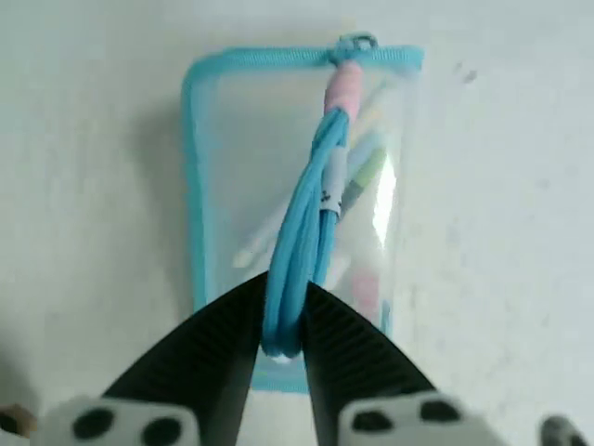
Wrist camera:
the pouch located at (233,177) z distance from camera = 290 mm
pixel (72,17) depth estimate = 314 mm
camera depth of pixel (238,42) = 308 mm
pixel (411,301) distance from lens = 288 mm
